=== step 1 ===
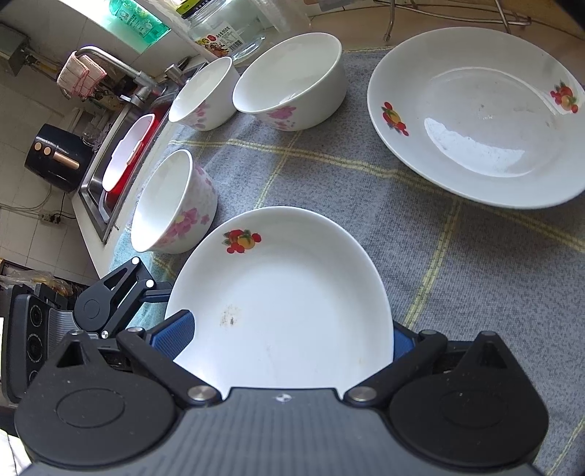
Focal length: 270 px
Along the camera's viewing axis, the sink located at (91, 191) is 79 centimeters out.
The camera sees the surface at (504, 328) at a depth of 11 centimeters.
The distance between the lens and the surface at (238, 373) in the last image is 17 centimeters.
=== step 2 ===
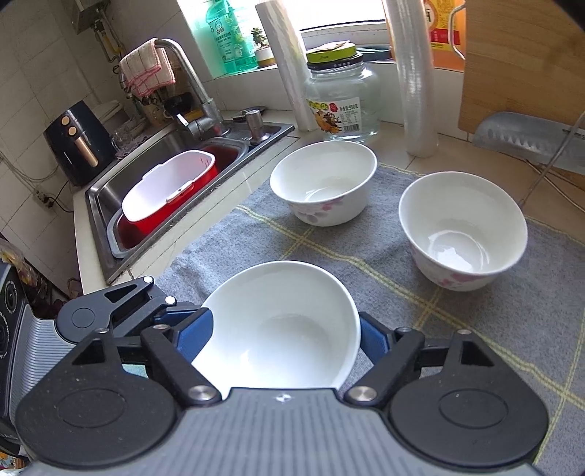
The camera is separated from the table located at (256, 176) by 40 centimeters.
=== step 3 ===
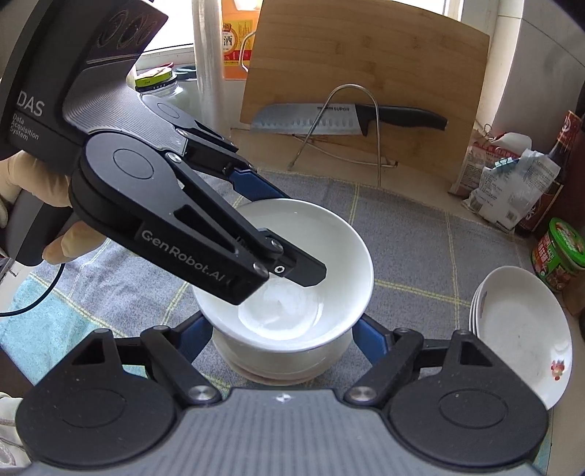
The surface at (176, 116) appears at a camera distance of 15 centimeters.
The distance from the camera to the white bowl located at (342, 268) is 16 centimeters.
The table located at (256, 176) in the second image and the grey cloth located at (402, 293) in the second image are 28 centimeters apart.
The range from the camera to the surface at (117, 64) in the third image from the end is 47 centimeters.
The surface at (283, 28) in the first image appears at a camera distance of 29 centimeters.
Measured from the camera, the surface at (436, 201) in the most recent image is 38 centimeters away.
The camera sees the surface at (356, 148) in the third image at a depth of 37 centimeters.
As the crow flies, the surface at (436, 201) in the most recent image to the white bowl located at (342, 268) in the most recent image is 32 centimeters.
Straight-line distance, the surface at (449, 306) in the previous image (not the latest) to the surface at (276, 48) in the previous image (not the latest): 43 centimeters.
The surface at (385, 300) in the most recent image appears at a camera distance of 27 centimeters.
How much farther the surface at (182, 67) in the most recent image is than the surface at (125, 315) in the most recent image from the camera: 23 centimeters.
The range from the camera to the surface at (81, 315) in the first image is 19 centimeters.
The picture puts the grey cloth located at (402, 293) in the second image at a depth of 21 centimeters.
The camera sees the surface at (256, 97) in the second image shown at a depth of 60 centimeters.
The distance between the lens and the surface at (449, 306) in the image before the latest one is 19 centimeters.
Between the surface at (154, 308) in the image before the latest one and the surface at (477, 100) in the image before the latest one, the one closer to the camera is the surface at (154, 308) in the image before the latest one.
